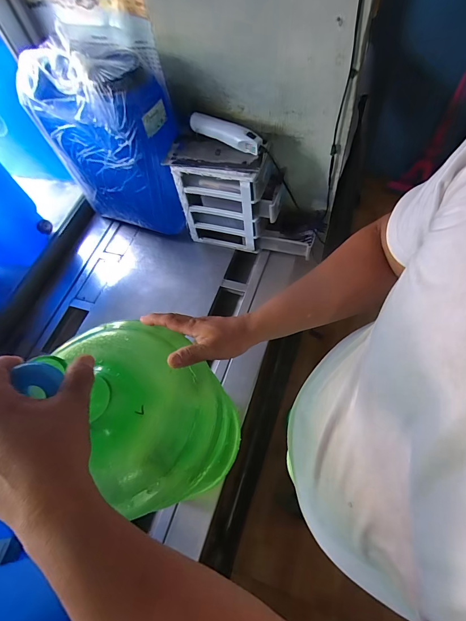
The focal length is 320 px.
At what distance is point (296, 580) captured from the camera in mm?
1047

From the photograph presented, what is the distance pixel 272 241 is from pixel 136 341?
2.007 feet

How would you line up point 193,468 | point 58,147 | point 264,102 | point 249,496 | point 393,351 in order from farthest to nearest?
point 249,496 → point 58,147 → point 264,102 → point 193,468 → point 393,351

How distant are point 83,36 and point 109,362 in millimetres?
848

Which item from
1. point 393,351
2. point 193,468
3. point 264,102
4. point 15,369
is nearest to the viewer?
point 393,351

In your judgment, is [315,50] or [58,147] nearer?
[315,50]

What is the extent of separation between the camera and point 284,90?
73.9 centimetres

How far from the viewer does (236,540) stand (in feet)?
3.729

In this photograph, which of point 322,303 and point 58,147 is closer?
point 322,303

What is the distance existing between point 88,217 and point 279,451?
1177 millimetres

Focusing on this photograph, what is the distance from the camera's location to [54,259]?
112.2cm

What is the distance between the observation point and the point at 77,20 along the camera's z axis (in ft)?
2.636

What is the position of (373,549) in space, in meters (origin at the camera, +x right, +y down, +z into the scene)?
(0.131, 0.221, 0.267)

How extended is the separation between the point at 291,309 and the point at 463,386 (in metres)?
0.244

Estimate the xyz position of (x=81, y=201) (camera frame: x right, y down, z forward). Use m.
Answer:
(-0.491, -0.349, 1.127)

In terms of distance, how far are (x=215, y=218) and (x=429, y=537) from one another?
33.41 inches

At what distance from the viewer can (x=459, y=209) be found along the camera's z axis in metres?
0.207

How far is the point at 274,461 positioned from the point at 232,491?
8.33 inches

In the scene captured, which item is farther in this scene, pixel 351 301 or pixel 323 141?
pixel 323 141

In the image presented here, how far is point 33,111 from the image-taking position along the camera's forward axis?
2.669 ft

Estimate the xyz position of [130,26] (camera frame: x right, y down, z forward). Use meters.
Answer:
(-0.218, -0.615, 0.763)

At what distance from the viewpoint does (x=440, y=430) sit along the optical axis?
193 mm

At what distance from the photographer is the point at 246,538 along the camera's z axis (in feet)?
3.749
